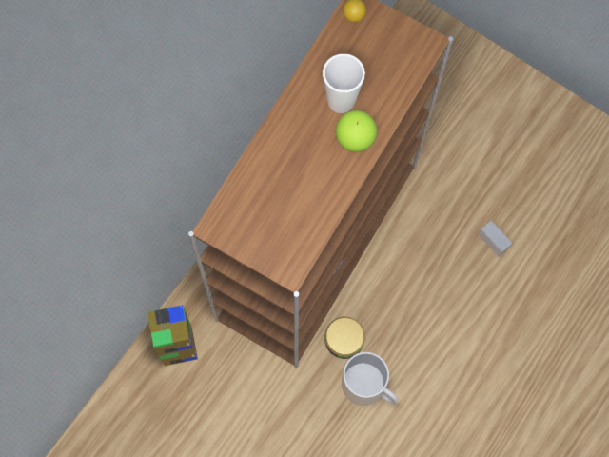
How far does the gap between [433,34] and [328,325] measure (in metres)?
0.727

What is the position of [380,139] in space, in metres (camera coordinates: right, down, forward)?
(0.124, -0.146, 1.914)

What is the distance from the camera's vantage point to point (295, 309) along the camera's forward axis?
192.6cm

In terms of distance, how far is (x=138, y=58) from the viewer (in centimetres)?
349.5

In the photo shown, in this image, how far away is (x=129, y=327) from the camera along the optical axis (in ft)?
10.673

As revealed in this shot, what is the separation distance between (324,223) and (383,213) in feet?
2.223

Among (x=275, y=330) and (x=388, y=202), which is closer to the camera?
(x=275, y=330)

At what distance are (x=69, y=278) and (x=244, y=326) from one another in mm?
994

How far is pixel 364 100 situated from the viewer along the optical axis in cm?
193.5

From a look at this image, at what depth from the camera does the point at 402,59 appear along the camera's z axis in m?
1.957

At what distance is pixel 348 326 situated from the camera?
7.991 ft

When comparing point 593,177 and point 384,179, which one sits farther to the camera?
point 593,177

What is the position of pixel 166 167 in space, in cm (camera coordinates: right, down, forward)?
(-40.4, -17.9, 339.4)

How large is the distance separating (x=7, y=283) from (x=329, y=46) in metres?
1.658

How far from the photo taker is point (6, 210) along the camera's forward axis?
10.994 feet

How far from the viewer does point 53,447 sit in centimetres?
239.2
